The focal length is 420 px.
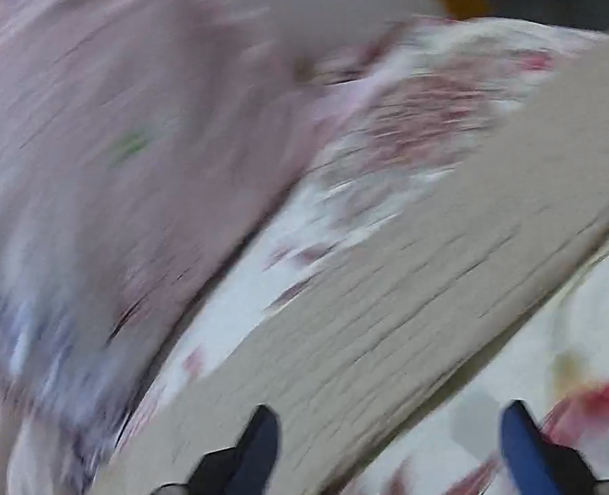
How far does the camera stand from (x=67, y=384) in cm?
33.7

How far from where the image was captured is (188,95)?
294 millimetres

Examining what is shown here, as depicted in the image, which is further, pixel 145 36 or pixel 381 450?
pixel 145 36

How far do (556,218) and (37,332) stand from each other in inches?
15.27

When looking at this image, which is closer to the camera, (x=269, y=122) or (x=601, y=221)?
(x=601, y=221)

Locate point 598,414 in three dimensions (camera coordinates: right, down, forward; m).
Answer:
(0.097, 0.055, 0.107)

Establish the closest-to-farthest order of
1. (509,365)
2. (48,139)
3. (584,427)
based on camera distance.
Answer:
1. (584,427)
2. (509,365)
3. (48,139)

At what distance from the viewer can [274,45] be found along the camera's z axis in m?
0.345

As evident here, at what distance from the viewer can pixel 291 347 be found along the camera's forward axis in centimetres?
23.7

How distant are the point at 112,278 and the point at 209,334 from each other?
3.73 inches

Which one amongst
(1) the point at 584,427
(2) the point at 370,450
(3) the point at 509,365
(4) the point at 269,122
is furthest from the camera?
(4) the point at 269,122

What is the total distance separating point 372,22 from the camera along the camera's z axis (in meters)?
0.423

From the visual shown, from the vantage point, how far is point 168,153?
0.296 metres

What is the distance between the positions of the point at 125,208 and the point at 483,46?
291 mm

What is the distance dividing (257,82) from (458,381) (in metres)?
0.280

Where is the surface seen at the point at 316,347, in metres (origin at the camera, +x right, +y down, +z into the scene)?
(0.006, 0.054, 0.224)

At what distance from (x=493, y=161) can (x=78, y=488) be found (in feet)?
1.588

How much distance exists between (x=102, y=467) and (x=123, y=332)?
0.144 metres

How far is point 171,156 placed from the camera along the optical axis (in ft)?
0.977

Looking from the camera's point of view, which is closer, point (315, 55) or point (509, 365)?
point (509, 365)

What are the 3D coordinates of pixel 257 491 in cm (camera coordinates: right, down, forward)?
(-1.4, 5.9, 9.1)

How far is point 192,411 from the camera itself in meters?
0.280

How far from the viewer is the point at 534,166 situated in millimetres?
184
